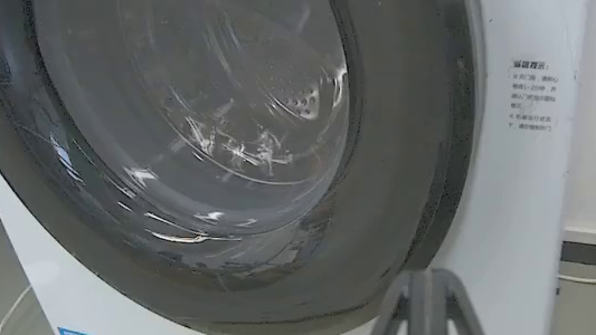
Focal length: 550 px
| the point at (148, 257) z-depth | 55.6 cm. |
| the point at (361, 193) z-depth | 41.1 cm. |
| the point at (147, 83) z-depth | 56.3 cm. |
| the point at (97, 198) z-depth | 57.5 cm. |
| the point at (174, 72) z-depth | 54.3 cm. |
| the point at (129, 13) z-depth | 53.7 cm. |
